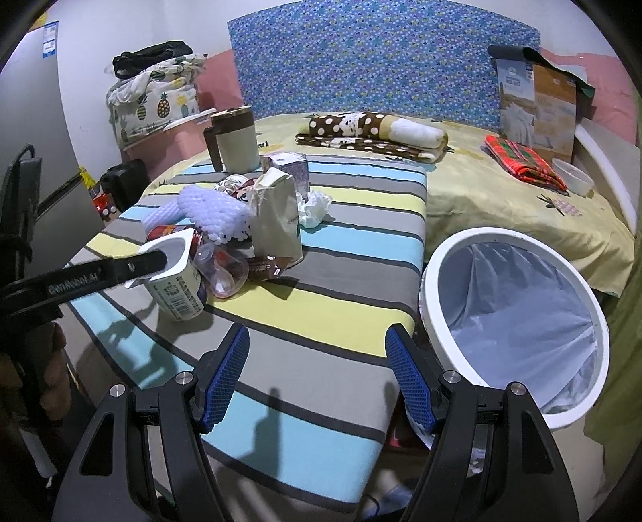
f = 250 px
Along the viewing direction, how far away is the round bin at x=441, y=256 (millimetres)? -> I'd estimate 221 mm.
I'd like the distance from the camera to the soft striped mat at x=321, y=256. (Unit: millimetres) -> 249 mm.
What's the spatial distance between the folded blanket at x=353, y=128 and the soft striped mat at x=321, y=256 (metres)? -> It's about 0.665 m.
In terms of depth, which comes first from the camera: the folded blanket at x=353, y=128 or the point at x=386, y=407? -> The point at x=386, y=407 is nearer.
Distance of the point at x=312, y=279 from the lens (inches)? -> Looks like 8.9 in.
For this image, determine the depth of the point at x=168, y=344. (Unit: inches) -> 7.1 in or so.
